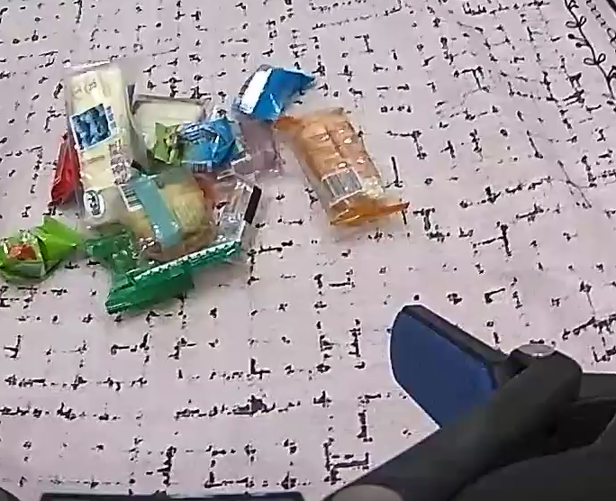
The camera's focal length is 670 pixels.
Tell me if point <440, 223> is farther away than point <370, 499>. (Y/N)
Y.
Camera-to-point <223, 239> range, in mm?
405 millimetres.
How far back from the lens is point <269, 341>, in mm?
385 millimetres.
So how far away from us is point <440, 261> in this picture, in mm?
418 millimetres.
